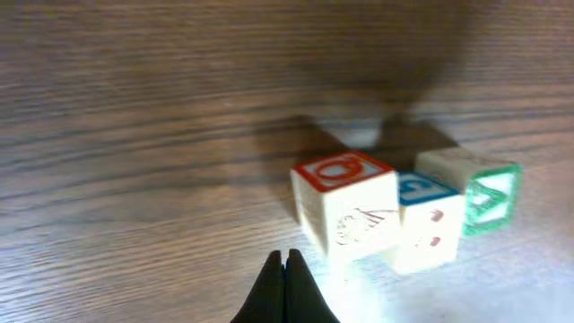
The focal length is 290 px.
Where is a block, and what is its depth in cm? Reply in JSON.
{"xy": [345, 191], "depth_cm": 9.7}
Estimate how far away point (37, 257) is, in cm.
10.0
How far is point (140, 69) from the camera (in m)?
0.094
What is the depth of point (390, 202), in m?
0.104
